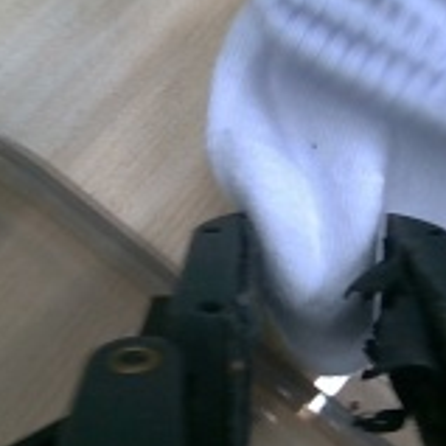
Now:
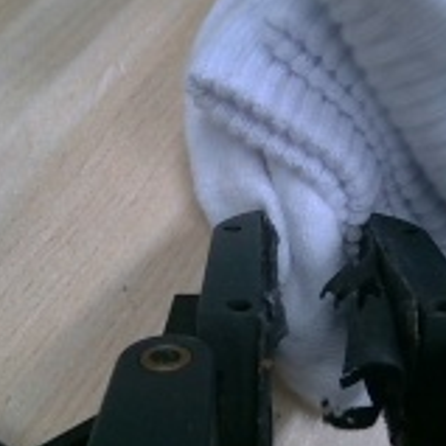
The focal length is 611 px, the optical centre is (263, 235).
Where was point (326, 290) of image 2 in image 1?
on the gripper
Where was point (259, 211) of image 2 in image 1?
on the gripper
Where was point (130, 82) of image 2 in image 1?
out of view
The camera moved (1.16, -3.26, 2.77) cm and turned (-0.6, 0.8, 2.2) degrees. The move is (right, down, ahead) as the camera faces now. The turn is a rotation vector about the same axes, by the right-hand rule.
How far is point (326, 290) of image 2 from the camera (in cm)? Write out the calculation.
Match in image 1: it moves with the camera, so can't triangulate
Estimated depth ~ 8.8 cm
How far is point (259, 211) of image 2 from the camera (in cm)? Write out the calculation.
Match in image 1: it moves with the camera, so can't triangulate
Estimated depth ~ 8.9 cm
